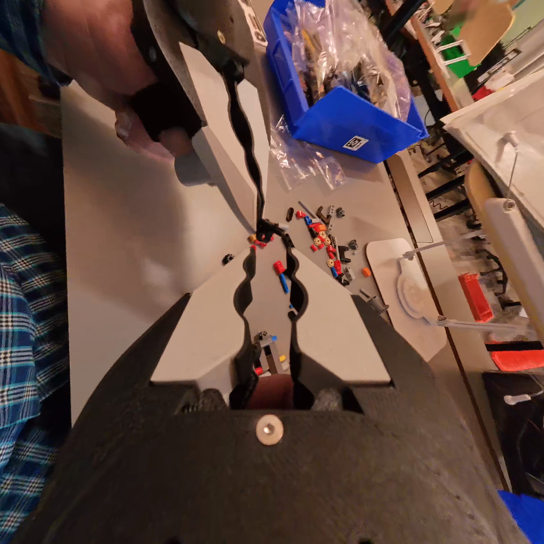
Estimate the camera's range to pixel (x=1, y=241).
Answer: 19.9 centimetres
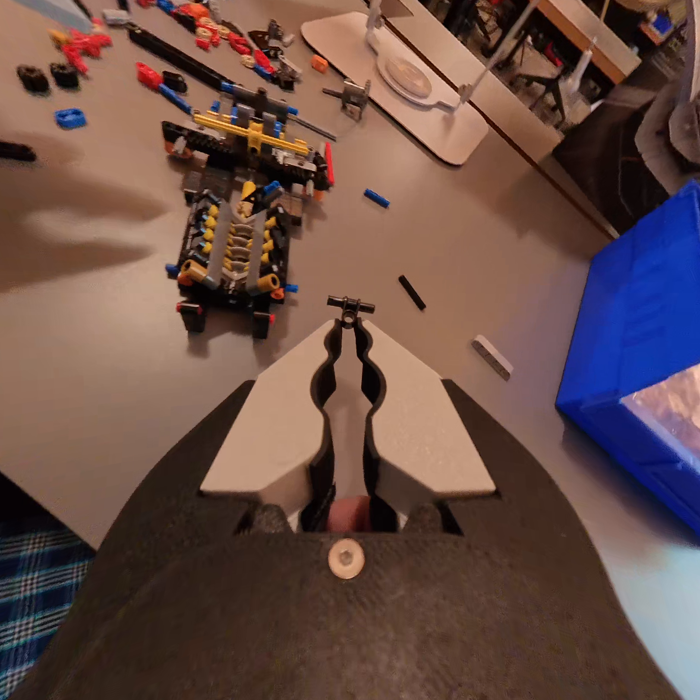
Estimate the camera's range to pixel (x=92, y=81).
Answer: 19.5 centimetres
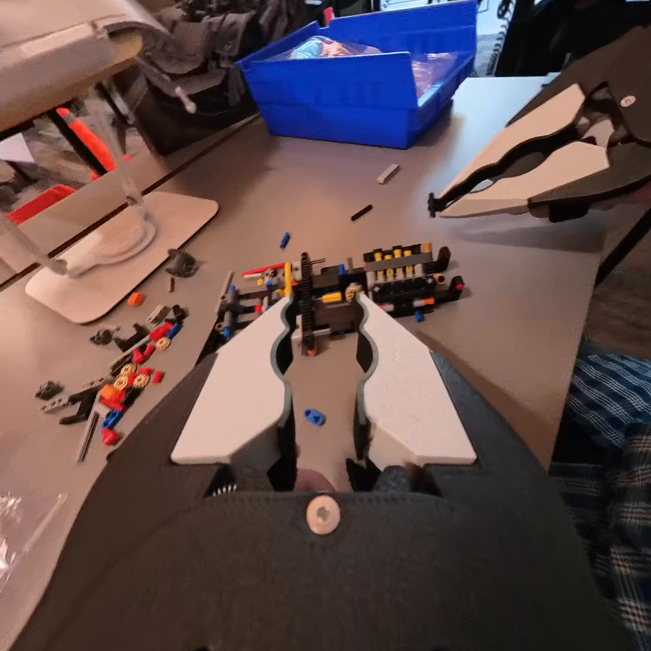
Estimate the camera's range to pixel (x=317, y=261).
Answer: 25.5 centimetres
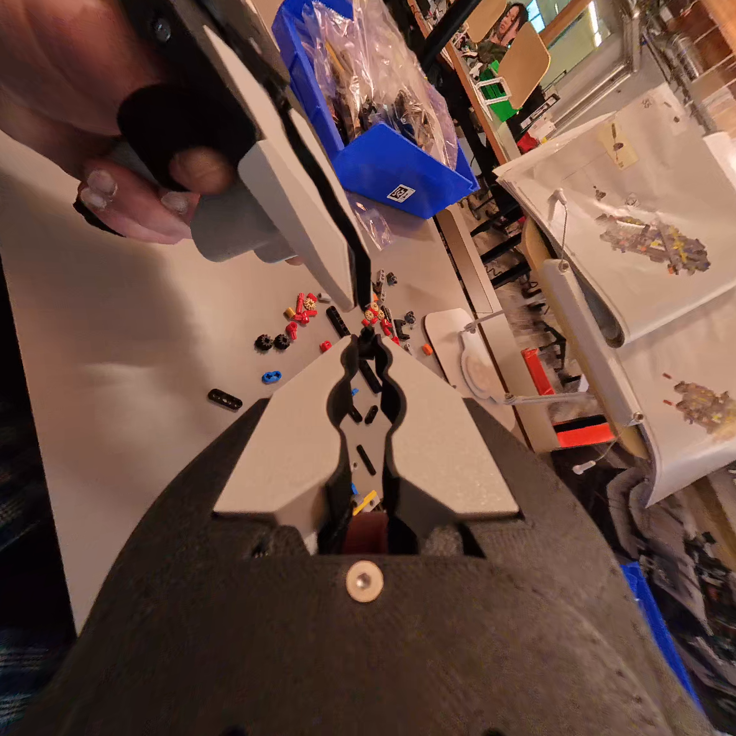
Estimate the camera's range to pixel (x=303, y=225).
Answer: 11.5 centimetres
